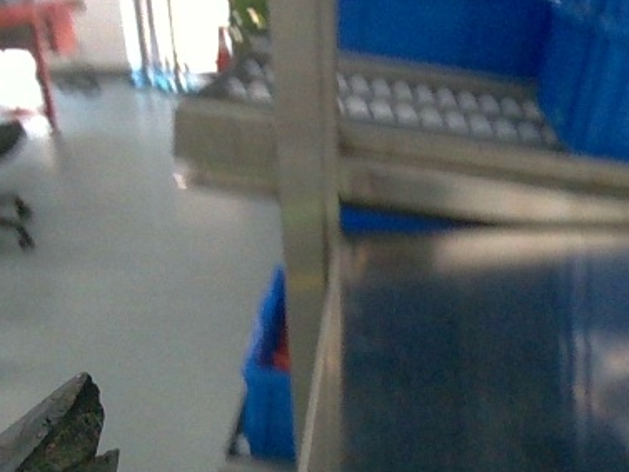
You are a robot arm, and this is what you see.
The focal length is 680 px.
### Determine the distance from the surface at (451, 199) to the surface at (271, 366). Tell me briefly.
Roughly 43.3 cm.

### Could you tell me how far apart the surface at (371, 117) and the surface at (571, 190) really are? Tell me briefly.
31.0 cm or so.

### When you look at this photo, can you tell me which of the two, the surface at (271, 366) or the surface at (574, 202), is positioned farther away from the camera that took it? Answer in a sentence.
It would be the surface at (271, 366).

### Any idea how far the surface at (616, 119) is from the surface at (314, 222)? Tell me briefly.
Looks like 37.6 cm.

### From this vantage point, how far off is the surface at (571, 190)? Tell me briefly.
About 75.5 cm.

### Tell me the distance from the camera to the surface at (371, 117). Tell me briefly.
Somewhere near 95.1 cm.

### What is the depth value of the surface at (616, 119)? Answer in a sentence.
I'd estimate 78.3 cm.

### I need to know: is the surface at (451, 199) over 30 cm from the camera?
yes

